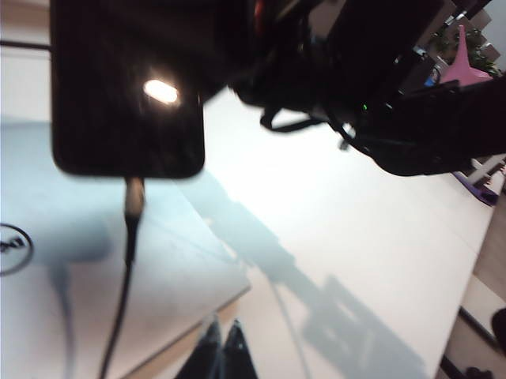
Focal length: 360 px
The phone at pixel column 127, row 96 sideways from the fingers: how far?
Left 0.063 m.
if the hand moves 0.1 m straight ahead, does it still fall short of the phone at pixel column 127, row 96
Reply YES or NO.
YES.
